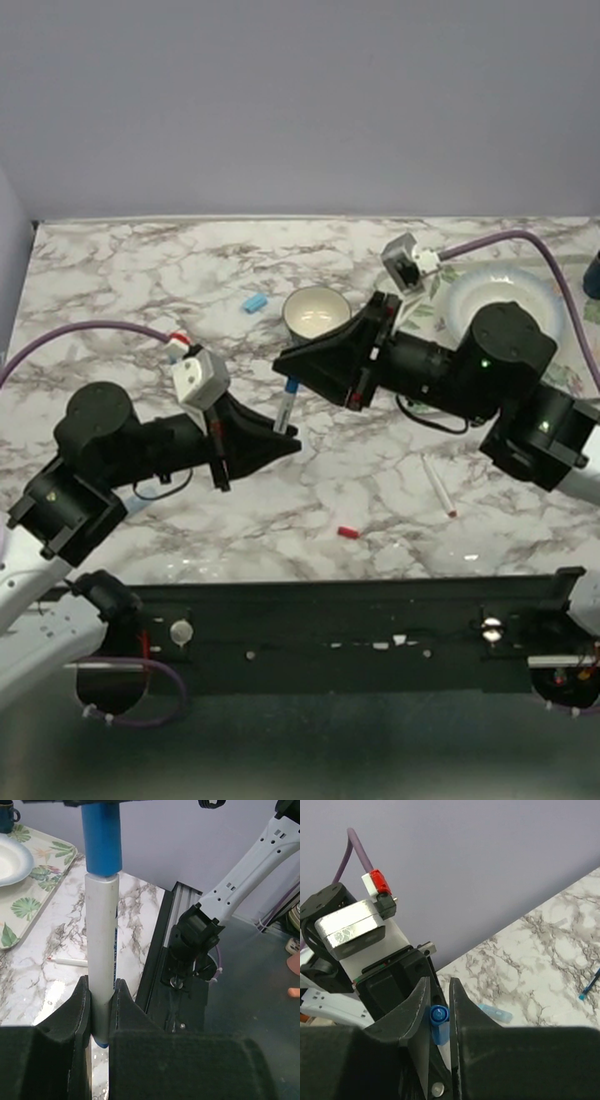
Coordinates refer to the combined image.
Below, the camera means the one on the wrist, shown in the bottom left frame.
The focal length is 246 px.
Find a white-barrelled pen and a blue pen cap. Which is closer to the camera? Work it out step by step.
White-barrelled pen: at (102, 956), depth ≈ 9.7 cm
Blue pen cap: at (103, 837), depth ≈ 7.3 cm
Compare the depths: 7.3 < 9.7
Closer: blue pen cap
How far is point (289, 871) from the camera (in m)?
0.67
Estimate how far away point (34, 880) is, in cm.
61.6
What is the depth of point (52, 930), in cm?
54.5
